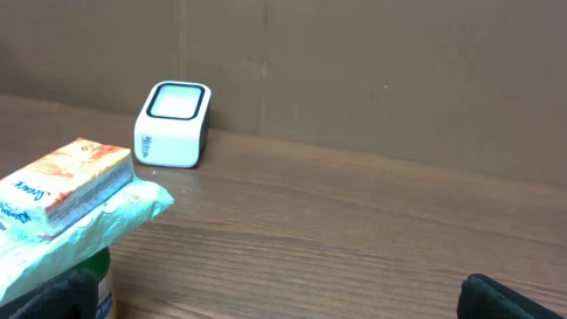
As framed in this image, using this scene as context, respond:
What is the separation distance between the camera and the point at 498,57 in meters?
0.519

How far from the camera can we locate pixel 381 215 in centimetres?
45.9

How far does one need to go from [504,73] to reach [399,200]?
0.236 meters

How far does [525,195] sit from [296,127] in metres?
0.348

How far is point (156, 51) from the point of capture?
633 mm

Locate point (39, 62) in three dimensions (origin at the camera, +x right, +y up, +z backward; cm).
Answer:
(-45.9, 18.2, -69.9)

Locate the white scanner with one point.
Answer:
(174, 124)

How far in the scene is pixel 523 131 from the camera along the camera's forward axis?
1.806 ft

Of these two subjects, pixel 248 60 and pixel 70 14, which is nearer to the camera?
pixel 248 60

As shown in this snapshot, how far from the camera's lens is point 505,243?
42.9 centimetres

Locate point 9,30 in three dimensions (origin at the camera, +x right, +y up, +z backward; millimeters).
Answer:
(-507, 238, -687)

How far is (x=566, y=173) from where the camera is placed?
1.837ft

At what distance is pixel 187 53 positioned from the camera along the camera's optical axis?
0.620 metres

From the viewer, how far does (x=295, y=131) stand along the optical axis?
0.632 meters

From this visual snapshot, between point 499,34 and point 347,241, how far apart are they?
13.94 inches

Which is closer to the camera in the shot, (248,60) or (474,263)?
(474,263)

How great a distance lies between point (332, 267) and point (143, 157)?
0.298m

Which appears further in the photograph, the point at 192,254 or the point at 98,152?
the point at 192,254
